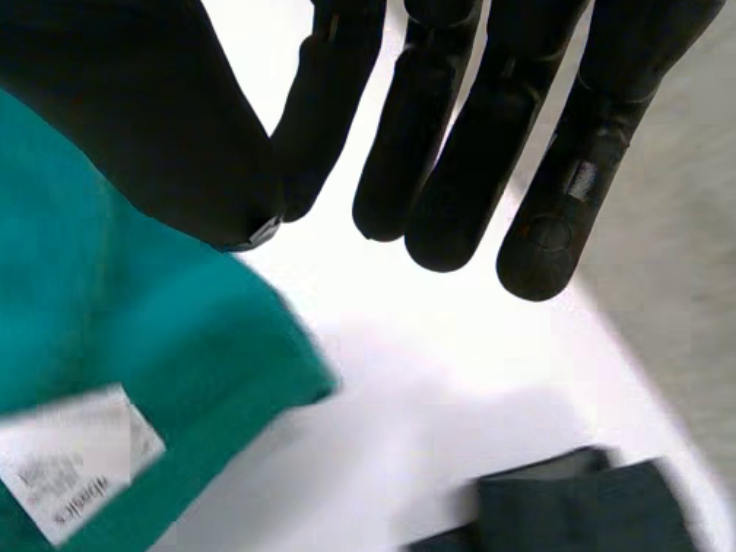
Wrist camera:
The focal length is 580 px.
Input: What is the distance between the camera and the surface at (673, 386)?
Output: 0.652 metres
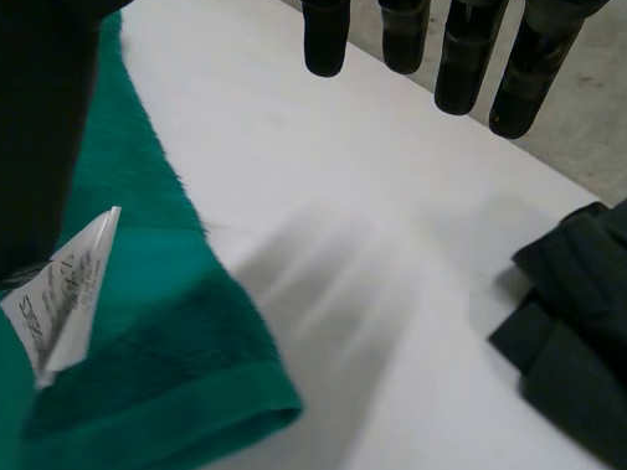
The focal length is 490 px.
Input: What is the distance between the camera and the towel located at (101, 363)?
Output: 0.174 metres
